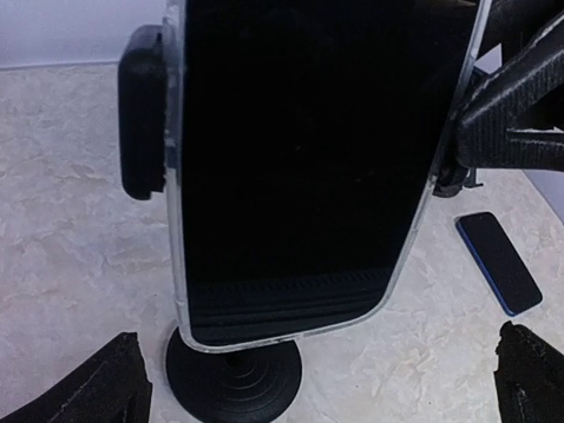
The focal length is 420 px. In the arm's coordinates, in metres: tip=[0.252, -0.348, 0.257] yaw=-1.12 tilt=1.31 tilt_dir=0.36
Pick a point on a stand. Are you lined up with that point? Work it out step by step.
Stand: at (237, 391)
Spot straight below the gripper: below the image
Gap right in the image ≈ 0.009 m
Gap up in the image ≈ 0.052 m
Image right, in the arm's axes = (cos(yaw), sin(yaw)) = (cos(-1.12), sin(-1.12)) = (0.436, -0.900)
Image up, in the arm's axes = (-sin(yaw), cos(yaw)) = (0.900, 0.436)
Move = gap right × image right + gap up × image up = 0.009 × (0.436, -0.900) + 0.052 × (0.900, 0.436) = (0.051, 0.015) m
New position = tip + move = (0.252, -0.348) + (0.051, 0.015) = (0.303, -0.333) m
Length of the move = √(0.051² + 0.015²) = 0.053 m
Lined up (within 0.02 m)? 0.053 ≥ 0.02, so no
